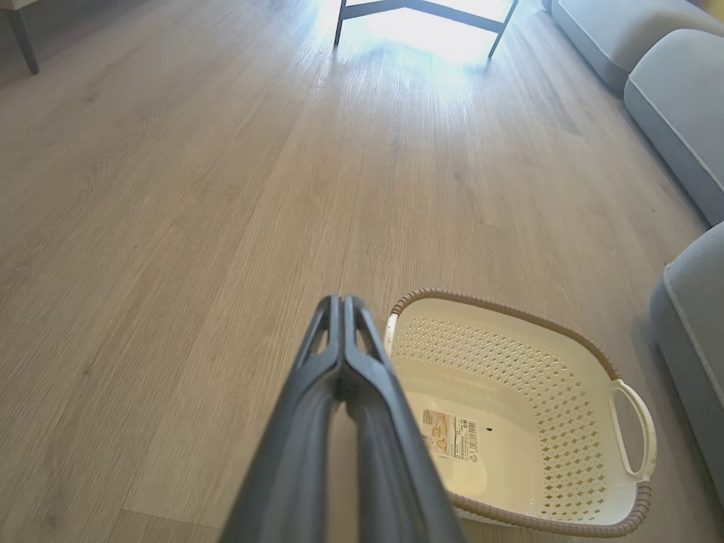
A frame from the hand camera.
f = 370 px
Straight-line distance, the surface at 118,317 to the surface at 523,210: 86.4cm.
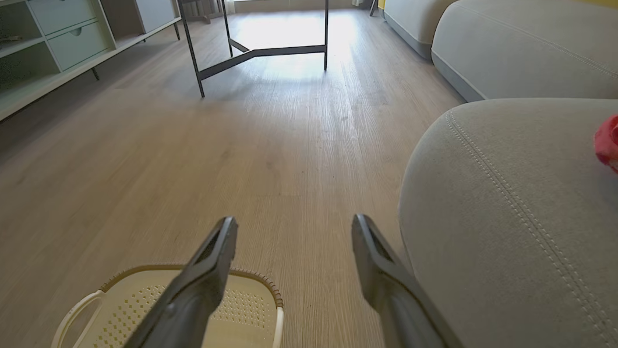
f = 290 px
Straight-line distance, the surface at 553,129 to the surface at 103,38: 195.4cm.
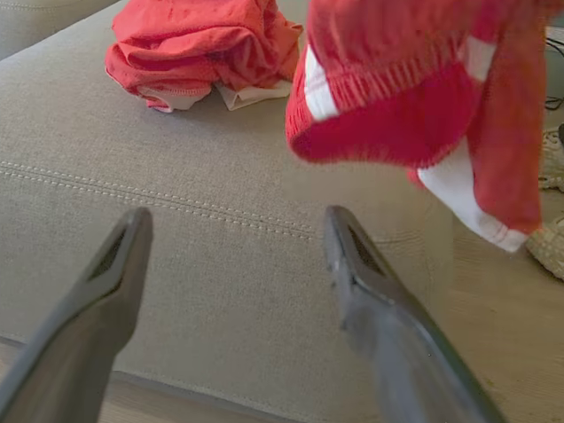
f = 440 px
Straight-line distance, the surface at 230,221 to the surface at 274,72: 13.9cm.
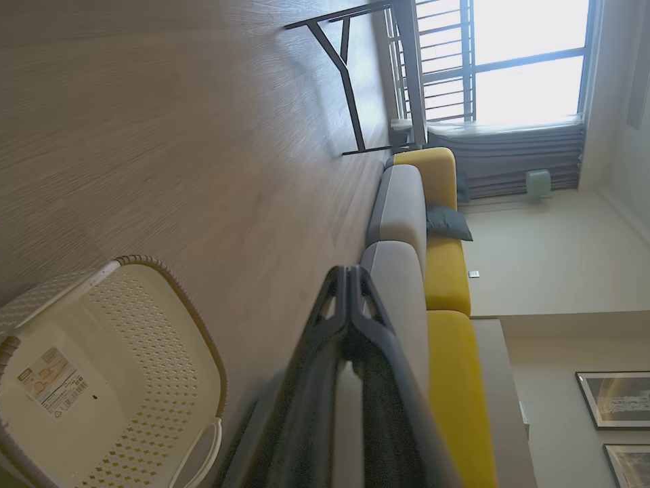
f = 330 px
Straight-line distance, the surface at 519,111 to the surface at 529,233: 132.8cm.
